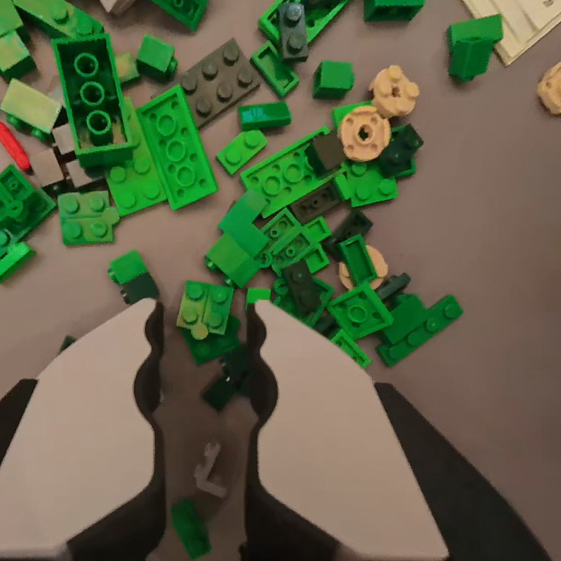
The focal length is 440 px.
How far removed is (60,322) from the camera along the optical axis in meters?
0.13

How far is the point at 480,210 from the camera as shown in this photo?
174mm

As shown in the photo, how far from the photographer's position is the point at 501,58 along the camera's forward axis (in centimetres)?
17.7

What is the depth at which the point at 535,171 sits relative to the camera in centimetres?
17.9

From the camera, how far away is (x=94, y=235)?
0.14m

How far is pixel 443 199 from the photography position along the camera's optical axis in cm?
17.0

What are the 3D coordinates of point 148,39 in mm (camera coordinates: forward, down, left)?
(137, -70, 41)

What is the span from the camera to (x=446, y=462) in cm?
8.0

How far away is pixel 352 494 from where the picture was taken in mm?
70

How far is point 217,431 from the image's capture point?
147 millimetres

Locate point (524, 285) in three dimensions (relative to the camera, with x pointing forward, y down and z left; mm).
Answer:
(177, 5, -84)

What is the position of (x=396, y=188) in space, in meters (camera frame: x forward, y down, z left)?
(0.162, -0.028, -0.035)
